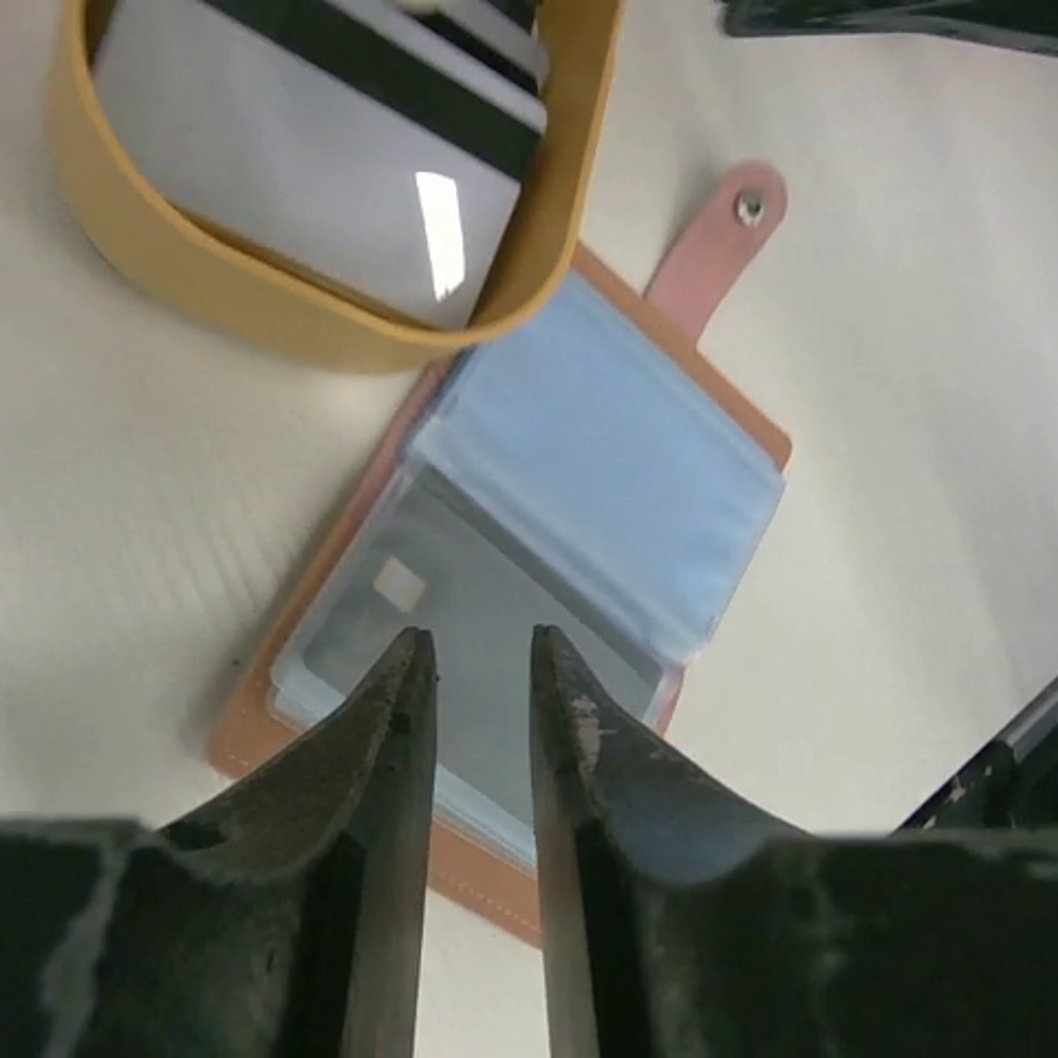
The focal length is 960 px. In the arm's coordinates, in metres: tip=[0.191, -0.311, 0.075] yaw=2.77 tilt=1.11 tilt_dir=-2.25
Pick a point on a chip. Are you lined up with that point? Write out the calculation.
Chip: pixel (395, 585)
Spot straight below the gripper: (323, 657)
Gap right in the picture ≈ 0.015 m
Gap up in the picture ≈ 0.016 m
Picture right, in the arm's axes = (cos(yaw), sin(yaw)) = (cos(2.77), sin(2.77)) = (-0.932, 0.363)
Picture up, in the arm's axes = (-sin(yaw), cos(yaw)) = (-0.363, -0.932)
Move = gap right × picture right + gap up × picture up = 0.015 × (-0.932, 0.363) + 0.016 × (-0.363, -0.932) = (-0.020, -0.009) m
Target = tip + move = (0.191, -0.311) + (-0.020, -0.009) = (0.171, -0.320) m
Distance to move = √((-0.020)² + (-0.009)²) = 0.022 m
Lined up (within 0.02 m)? 0.022 ≥ 0.02, so no
